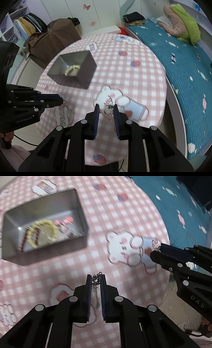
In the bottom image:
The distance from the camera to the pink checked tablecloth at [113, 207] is 22 cm.
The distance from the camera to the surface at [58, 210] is 19 cm.
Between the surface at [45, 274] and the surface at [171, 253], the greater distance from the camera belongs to the surface at [45, 274].
